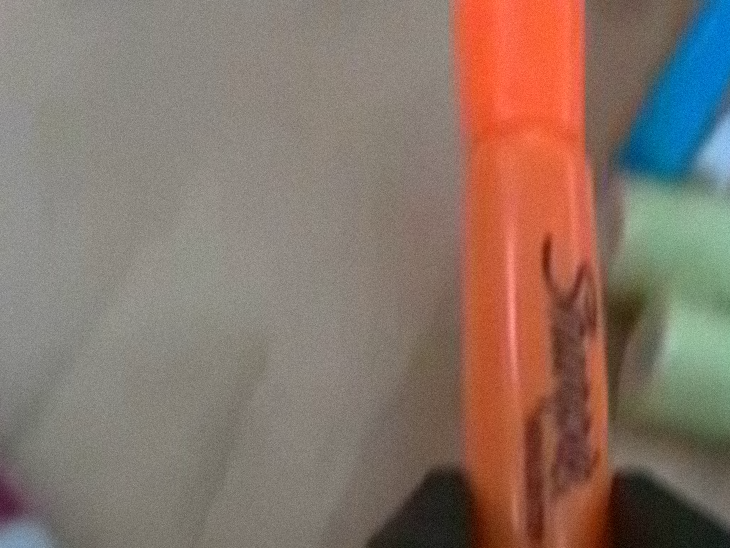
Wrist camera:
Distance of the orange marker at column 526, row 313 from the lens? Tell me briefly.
Close to 10cm.

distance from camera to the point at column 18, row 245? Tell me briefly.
Roughly 14cm.

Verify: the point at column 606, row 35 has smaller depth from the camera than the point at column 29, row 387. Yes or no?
no

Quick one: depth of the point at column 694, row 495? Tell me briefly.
13cm, roughly.

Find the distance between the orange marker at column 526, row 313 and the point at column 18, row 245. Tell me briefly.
I get 8cm.

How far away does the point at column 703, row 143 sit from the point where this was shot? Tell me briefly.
Looks like 15cm.

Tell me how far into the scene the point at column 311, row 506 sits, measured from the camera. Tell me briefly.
That's 13cm.

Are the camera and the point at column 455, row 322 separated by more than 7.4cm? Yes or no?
yes

